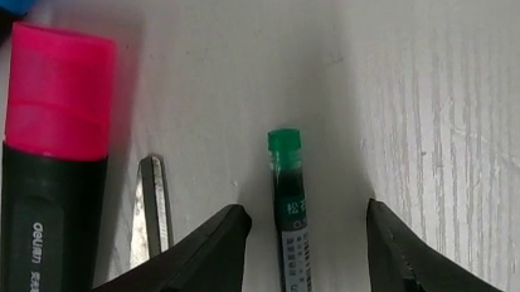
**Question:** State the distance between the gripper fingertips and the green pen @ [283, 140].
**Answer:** About 2.4 cm from the green pen @ [283, 140].

